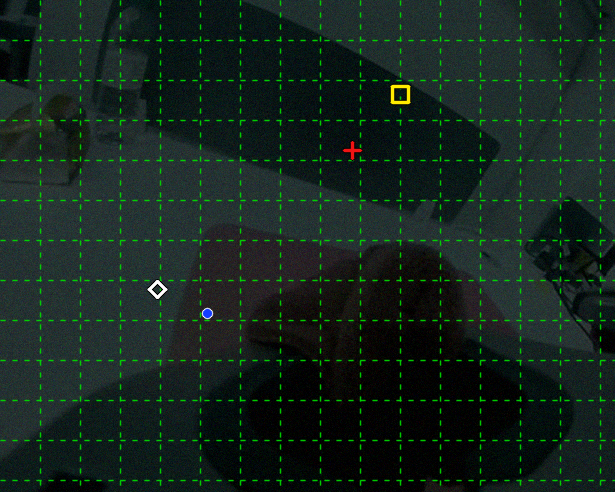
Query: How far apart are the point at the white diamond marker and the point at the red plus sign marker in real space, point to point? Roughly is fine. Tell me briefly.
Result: About 369 mm apart.
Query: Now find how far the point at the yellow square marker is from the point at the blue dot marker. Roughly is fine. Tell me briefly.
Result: Approximately 423 mm.
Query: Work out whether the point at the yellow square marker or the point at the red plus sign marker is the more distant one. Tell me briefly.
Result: the point at the red plus sign marker
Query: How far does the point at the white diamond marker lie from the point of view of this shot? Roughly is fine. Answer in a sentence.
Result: The point at the white diamond marker sits about 218 mm away.
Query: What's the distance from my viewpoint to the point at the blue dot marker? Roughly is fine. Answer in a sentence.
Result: Its depth is about 219 mm.
